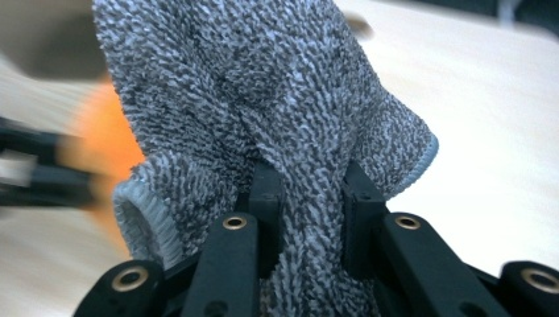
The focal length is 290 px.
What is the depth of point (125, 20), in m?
0.078
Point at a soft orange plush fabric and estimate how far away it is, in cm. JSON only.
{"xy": [103, 152], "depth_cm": 14.7}
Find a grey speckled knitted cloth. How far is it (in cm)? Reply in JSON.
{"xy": [247, 83], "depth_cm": 8.5}
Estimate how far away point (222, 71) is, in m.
0.085
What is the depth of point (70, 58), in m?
0.304
